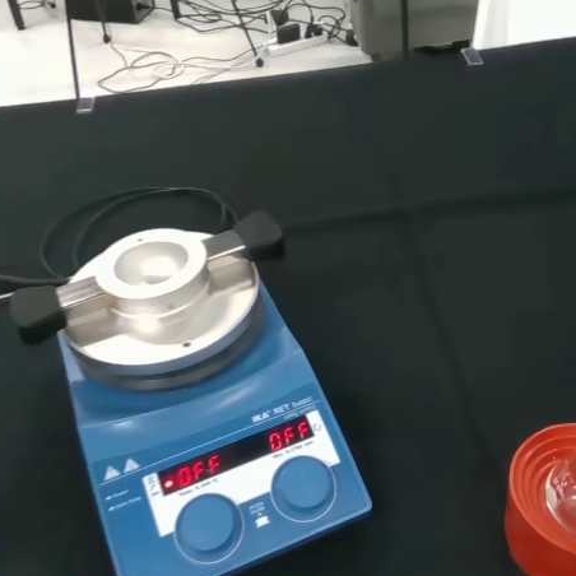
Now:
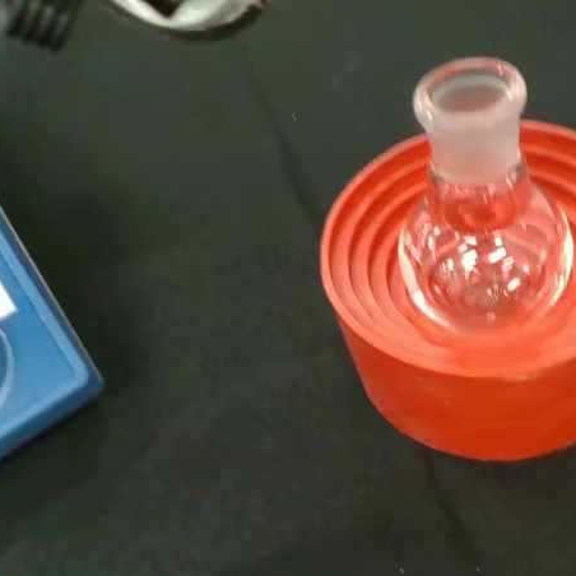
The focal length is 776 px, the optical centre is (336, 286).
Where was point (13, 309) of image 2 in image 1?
[338, 461]
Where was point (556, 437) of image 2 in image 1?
out of view
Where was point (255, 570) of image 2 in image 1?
out of view
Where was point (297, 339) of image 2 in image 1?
[472, 511]
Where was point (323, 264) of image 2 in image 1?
[510, 478]
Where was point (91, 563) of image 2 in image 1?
out of view
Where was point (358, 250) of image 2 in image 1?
[525, 477]
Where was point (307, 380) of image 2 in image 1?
[478, 535]
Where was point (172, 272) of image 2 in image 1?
[400, 454]
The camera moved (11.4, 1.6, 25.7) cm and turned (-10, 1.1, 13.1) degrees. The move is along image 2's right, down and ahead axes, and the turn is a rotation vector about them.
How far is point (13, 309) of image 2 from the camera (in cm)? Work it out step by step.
Match in image 1: (338, 461)
Lens distortion: small
Corrected for the turn = (338, 461) rotated by (10, -1.1, -13.1) degrees = (347, 321)
Parallax in x = 347 - 13 = 334 px
Pixels from centre = 347 - 336 = 11 px
Depth = (focal length * move right - pixels from centre * move ahead) / parallax = (776 * 11.4 - 11 * 25.7) / 334 = (8846.4 - 282.7) / 334 = 8563.7 / 334 = 25.6 cm
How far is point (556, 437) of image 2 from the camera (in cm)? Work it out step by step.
Match in image 1: out of view, so can't triangulate
Estimated depth ≈ 22.0 cm
